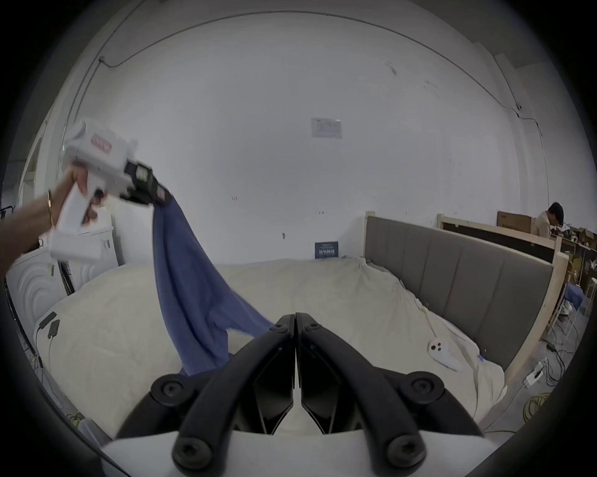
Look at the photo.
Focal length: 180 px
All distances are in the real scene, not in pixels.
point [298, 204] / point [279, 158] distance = 35.0 centimetres
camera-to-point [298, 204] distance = 121.7 centimetres
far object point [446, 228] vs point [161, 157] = point [446, 228]
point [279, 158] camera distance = 114.3 centimetres
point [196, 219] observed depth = 117.2 centimetres
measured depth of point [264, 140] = 110.5 centimetres
